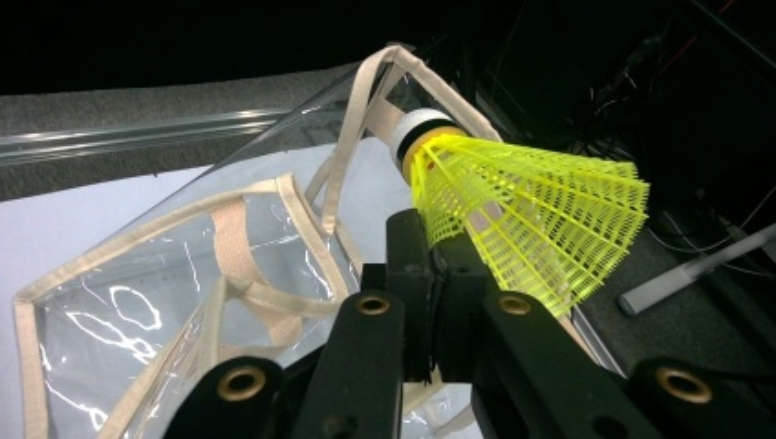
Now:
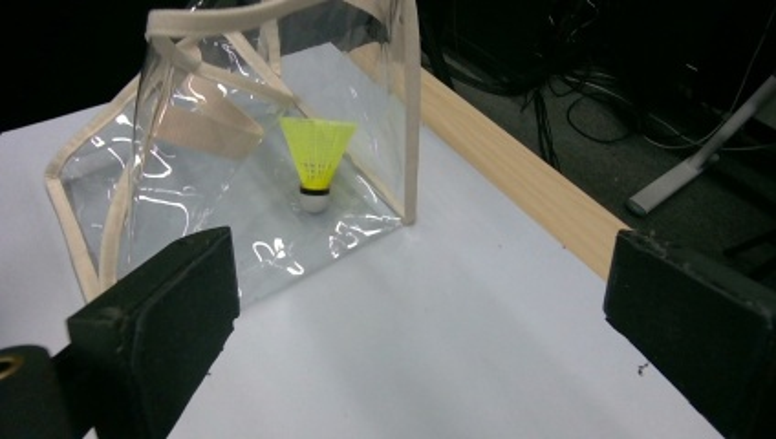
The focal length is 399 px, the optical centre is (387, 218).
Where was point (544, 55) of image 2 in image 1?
[574, 122]
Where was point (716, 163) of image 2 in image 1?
[710, 274]
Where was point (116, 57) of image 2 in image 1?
[132, 28]
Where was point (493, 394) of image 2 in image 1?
out of view
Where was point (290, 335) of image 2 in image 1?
out of view
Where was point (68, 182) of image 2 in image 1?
[43, 305]
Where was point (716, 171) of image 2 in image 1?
[708, 281]
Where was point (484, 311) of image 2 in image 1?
out of view
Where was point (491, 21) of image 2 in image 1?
[531, 74]
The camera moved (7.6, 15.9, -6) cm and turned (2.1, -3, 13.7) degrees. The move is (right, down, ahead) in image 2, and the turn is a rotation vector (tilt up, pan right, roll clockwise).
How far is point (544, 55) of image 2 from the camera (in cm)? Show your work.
Same point in image 1: (574, 122)
Lens distortion: small
With the camera's turn undone = (574, 122) rotated by (-2.1, 3, -13.7) degrees = (571, 91)
Disparity in y = 91 - 55 = 36 px
Pixels from centre = 91 - 218 = -127 px
Depth = (focal length * move down - pixels from centre * move ahead) / disparity = (399 * 15.9 - (-127) * (-6)) / 36 = (6344.1 - 762) / 36 = 5582.1 / 36 = 155.1 cm
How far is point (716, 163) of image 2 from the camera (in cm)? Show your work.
Same point in image 1: (710, 274)
Lens distortion: small
With the camera's turn undone = (710, 274) rotated by (-2.1, 3, -13.7) degrees = (753, 207)
Disparity in y = 207 - 163 = 44 px
Pixels from centre = 207 - 218 = -11 px
Depth = (focal length * move down - pixels from centre * move ahead) / disparity = (399 * 15.9 - (-11) * (-6)) / 44 = (6344.1 - 66) / 44 = 6278.1 / 44 = 142.7 cm
